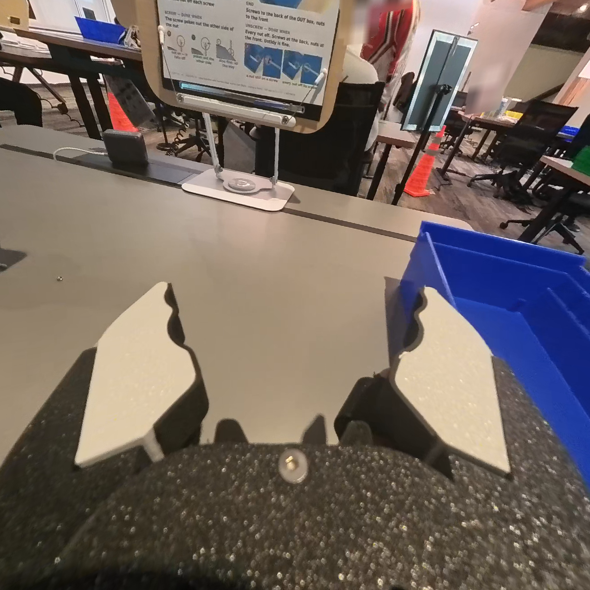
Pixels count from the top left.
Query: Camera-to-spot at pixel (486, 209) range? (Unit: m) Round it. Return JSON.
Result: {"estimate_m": 2.99}
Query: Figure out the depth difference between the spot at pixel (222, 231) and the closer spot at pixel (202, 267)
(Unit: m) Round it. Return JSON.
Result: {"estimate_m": 0.08}
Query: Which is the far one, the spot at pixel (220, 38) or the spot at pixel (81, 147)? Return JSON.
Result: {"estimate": "spot at pixel (81, 147)"}
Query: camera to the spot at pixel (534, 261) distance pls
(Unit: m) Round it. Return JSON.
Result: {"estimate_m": 0.33}
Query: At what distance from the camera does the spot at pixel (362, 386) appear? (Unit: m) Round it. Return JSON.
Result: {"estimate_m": 0.26}
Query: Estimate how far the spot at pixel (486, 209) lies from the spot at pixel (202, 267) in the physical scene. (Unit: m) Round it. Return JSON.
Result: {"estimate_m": 3.73}
